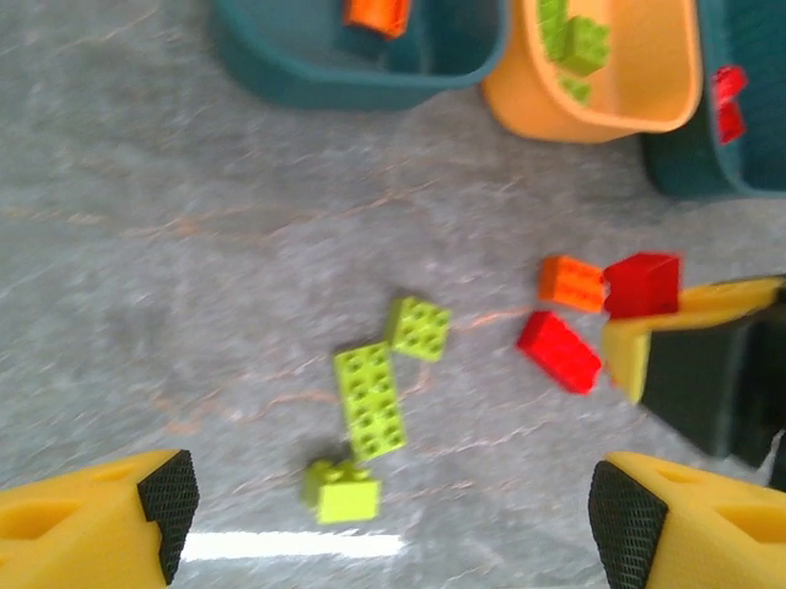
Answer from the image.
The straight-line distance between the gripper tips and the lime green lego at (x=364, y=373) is 18.4 centimeters.
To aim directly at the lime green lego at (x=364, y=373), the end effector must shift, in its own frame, down.
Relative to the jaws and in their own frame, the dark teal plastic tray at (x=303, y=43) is 5.3 centimeters to the left, 8.3 centimeters up and 24.6 centimeters forward.
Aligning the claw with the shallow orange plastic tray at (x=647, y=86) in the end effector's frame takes 19.9 centimeters to the right and 5.6 centimeters up.
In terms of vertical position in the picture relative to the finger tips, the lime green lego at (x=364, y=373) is further up.
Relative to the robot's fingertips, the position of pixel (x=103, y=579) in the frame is lower.
